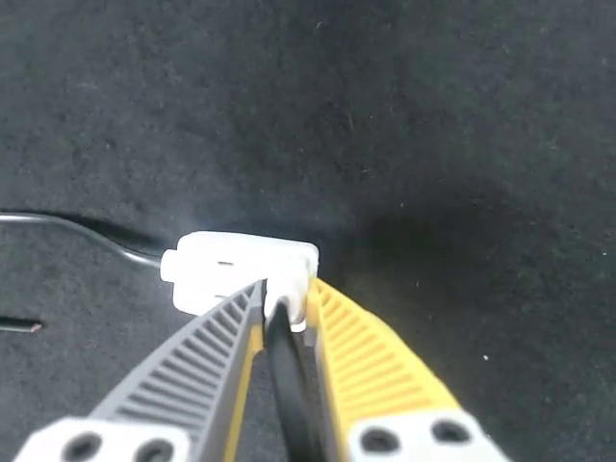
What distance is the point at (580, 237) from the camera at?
15.7 centimeters
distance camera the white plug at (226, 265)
15.2 centimeters
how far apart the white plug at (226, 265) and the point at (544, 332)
11.8 centimeters
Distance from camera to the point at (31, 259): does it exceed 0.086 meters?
Yep
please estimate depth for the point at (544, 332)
16.0 centimeters
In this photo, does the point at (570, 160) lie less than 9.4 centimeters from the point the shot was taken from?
Nope
